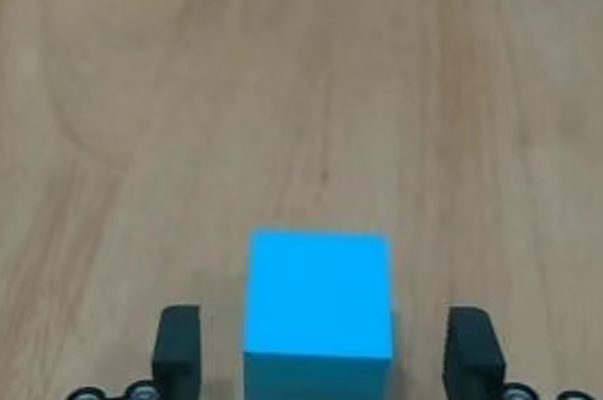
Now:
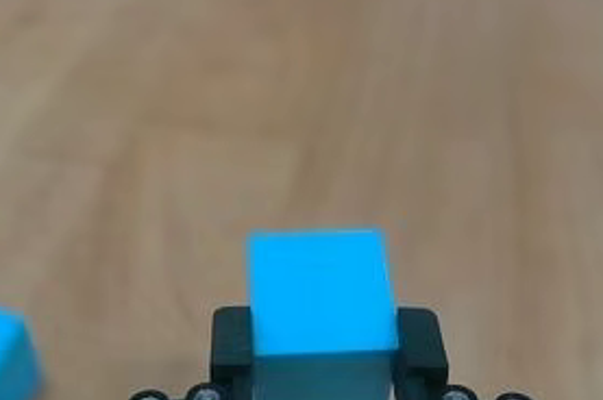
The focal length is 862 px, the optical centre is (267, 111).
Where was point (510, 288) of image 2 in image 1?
[436, 81]
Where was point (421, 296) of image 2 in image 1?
[337, 95]
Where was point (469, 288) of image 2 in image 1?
[390, 83]
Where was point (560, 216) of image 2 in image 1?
[488, 6]
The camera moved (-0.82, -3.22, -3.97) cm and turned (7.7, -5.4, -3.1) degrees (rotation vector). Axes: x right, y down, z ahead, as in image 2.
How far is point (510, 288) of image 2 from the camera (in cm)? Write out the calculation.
Match in image 1: (436, 81)
Lens distortion: small
With the camera's turn undone = (436, 81) rotated by (-7.7, 5.4, 3.1) degrees = (522, 210)
Shift in y = 210 − 288 = -78 px
Pixels from centre = 210 − 111 = 99 px
Depth = (focal length × move down − pixels from centre × move ahead) ÷ shift = (862 × (-3.22) − 99 × (-3.97)) ÷ (-78) = (-2775.64 − (-393.03)) ÷ (-78) = -2382.61 ÷ (-78) = 30.5 cm
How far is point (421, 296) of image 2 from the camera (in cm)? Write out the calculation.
Match in image 1: (337, 95)
Lens distortion: small
With the camera's turn undone = (337, 95) rotated by (-7.7, 5.4, 3.1) degrees = (418, 218)
Shift in y = 218 − 296 = -78 px
Pixels from centre = 218 − 111 = 107 px
Depth = (focal length × move down − pixels from centre × move ahead) ÷ shift = (862 × (-3.22) − 107 × (-3.97)) ÷ (-78) = (-2775.64 − (-424.79)) ÷ (-78) = -2350.85 ÷ (-78) = 30.1 cm
